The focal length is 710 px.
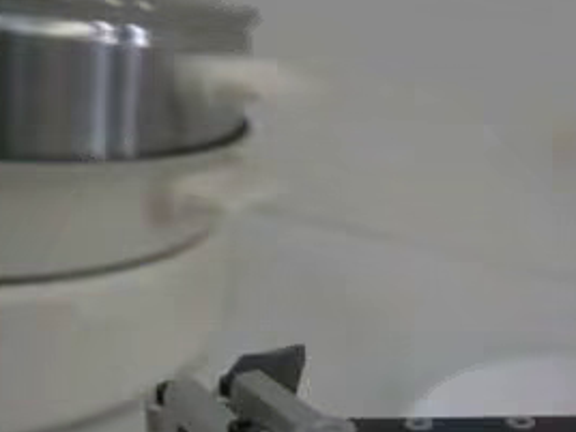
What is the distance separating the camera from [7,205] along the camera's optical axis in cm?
34.6

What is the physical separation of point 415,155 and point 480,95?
8.9cm

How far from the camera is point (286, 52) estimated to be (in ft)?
2.418

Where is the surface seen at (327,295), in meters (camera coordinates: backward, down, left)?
(-0.601, 0.066, -0.035)

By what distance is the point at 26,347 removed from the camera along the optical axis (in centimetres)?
37.2

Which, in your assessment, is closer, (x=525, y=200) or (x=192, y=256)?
(x=192, y=256)

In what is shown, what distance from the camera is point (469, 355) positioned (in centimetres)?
52.5

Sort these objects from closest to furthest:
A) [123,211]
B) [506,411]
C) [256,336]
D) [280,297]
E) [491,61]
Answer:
[123,211] → [506,411] → [256,336] → [280,297] → [491,61]

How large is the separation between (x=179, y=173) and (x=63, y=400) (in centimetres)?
13.1

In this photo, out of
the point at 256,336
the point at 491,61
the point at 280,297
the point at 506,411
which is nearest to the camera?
the point at 506,411

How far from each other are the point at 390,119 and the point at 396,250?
5.25 inches

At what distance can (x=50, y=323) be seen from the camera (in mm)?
372

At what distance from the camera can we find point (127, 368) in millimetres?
413

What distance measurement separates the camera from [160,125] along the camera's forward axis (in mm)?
372

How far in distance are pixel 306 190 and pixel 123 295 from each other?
1.254ft

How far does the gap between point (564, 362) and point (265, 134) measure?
15.83 inches

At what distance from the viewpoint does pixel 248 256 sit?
0.666 metres

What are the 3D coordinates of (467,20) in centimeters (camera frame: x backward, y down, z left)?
(-67.2, -19.2, -17.6)

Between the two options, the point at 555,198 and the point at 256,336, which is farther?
the point at 555,198

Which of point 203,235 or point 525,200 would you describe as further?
point 525,200

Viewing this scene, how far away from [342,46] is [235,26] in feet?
1.076

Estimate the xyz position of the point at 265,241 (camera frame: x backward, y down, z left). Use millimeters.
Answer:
(-704, 24, 19)

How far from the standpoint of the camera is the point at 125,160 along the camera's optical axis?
1.188ft
